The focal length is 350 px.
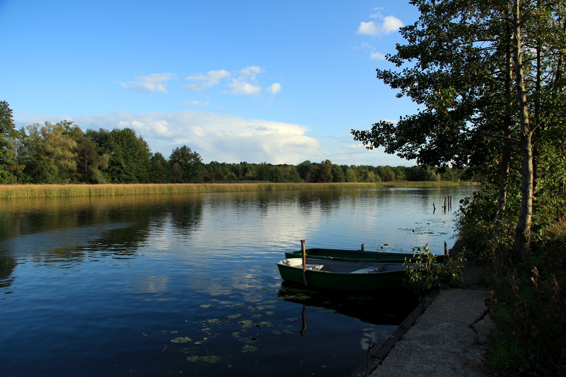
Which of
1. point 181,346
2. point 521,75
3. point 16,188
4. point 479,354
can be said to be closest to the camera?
point 479,354

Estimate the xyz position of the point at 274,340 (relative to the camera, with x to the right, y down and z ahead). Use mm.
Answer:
(-171, 3258, 7520)

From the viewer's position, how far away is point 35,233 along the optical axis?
21938mm

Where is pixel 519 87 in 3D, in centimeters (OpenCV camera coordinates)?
(626, -267, 932)

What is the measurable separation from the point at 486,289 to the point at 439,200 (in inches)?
1825

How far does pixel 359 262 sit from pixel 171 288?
631cm

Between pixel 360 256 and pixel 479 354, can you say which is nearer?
pixel 479 354

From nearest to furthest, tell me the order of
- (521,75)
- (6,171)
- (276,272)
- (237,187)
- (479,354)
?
1. (479,354)
2. (521,75)
3. (276,272)
4. (6,171)
5. (237,187)

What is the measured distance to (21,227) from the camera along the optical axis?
78.7 ft

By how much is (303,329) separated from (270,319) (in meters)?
1.01

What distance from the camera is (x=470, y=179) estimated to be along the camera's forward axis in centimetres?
1353

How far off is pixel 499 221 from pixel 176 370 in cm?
950

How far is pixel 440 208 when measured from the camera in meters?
40.7

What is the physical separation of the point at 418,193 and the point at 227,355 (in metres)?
67.5

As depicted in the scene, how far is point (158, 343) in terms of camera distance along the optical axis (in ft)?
24.4

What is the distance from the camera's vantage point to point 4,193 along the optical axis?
47625mm

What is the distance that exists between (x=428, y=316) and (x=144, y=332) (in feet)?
20.5

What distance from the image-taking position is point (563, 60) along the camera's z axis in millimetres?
9789

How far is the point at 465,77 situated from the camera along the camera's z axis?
10844mm

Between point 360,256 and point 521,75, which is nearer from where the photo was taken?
point 521,75

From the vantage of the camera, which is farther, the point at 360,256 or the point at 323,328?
the point at 360,256

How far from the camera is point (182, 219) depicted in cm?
3031

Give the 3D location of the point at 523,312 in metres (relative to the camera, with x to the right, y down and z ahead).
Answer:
(3.45, 1.78, 5.04)
